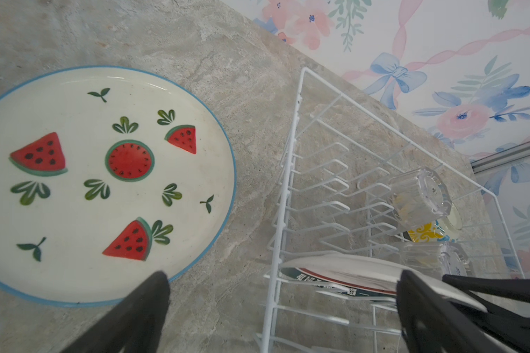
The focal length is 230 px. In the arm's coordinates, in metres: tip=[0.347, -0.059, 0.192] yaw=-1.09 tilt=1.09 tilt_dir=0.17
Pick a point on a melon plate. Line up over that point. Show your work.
Melon plate: pixel (91, 184)
Spot straight below the gripper: (186, 293)
Offset right in the image: about -0.099 m
Offset up in the image: about 0.078 m
Image right, in the arm's axes = (cos(yaw), sin(yaw)) = (cos(-1.09), sin(-1.09)) = (0.462, -0.887)
Image up, in the arm's axes = (-sin(yaw), cos(yaw)) = (0.887, 0.462)
Move = offset right * image right + offset up * image up = -0.099 * (0.462, -0.887) + 0.078 * (0.887, 0.462) = (0.023, 0.124) m
Target = tip + move = (0.347, -0.059) + (0.023, 0.124) = (0.370, 0.065) m
Length of the move = sqrt(0.023^2 + 0.124^2) = 0.126 m
Already lined up (within 0.02 m)? 0.126 >= 0.02, so no
